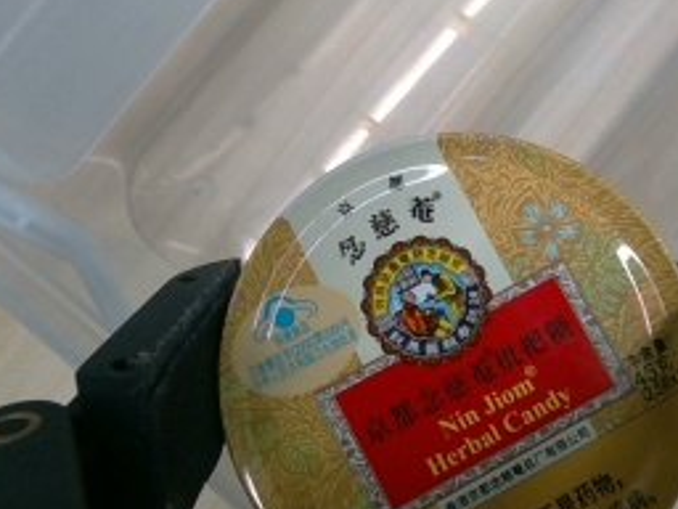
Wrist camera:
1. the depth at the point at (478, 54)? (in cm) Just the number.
21.0
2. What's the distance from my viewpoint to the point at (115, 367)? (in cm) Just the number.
7.0
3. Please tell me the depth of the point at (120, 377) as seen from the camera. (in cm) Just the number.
6.8
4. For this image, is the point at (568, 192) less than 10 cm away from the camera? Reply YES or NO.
YES
